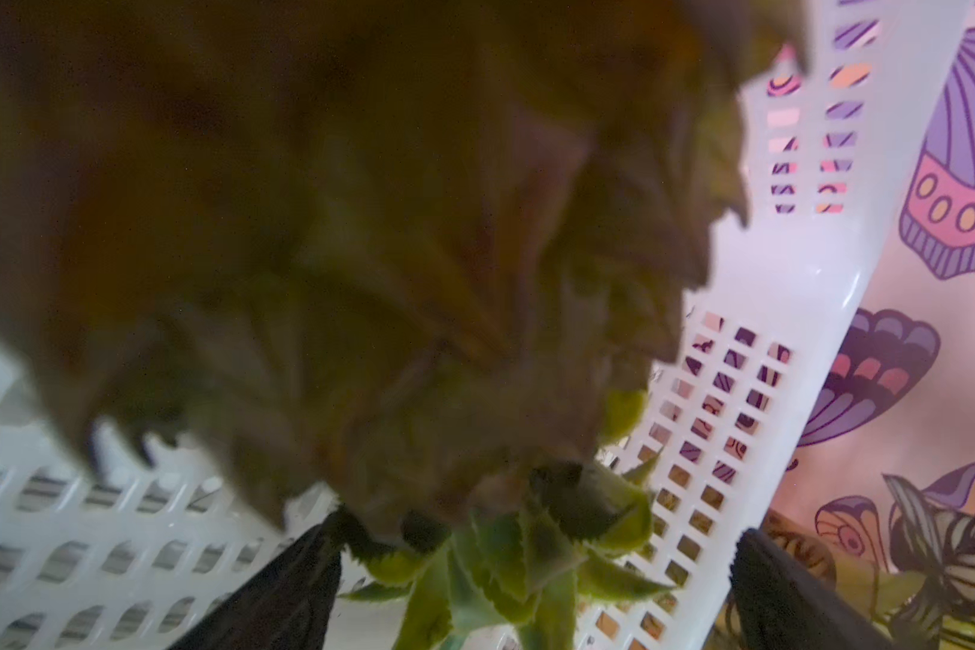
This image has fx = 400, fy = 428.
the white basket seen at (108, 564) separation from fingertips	105 millimetres
